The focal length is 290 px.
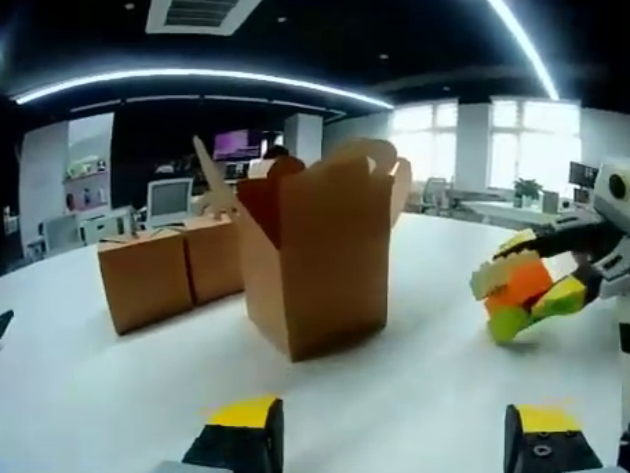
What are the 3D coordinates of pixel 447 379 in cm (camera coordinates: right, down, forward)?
(8.4, 9.5, 16.1)

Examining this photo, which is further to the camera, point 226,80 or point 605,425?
point 226,80

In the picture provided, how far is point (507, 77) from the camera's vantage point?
3166 mm

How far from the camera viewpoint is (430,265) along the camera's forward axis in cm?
41.5

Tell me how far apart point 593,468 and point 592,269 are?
0.192 m

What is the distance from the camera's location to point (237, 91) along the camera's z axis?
4779mm

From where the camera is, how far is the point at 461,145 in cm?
438.1

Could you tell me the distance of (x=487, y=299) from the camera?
0.194 m

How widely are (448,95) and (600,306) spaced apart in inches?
206.82

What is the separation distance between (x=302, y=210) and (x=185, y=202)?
266.7 cm

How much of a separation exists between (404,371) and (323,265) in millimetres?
92

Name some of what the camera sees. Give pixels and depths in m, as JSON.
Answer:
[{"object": "open box", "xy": [315, 250], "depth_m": 0.189}]

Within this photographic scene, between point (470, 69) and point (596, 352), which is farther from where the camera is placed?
point (470, 69)

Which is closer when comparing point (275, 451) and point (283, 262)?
point (275, 451)

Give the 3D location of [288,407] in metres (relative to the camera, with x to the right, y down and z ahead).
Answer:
(-0.021, 0.099, 0.152)

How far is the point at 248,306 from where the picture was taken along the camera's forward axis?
264mm

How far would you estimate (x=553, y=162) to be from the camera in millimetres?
3183

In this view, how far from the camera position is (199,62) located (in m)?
3.172
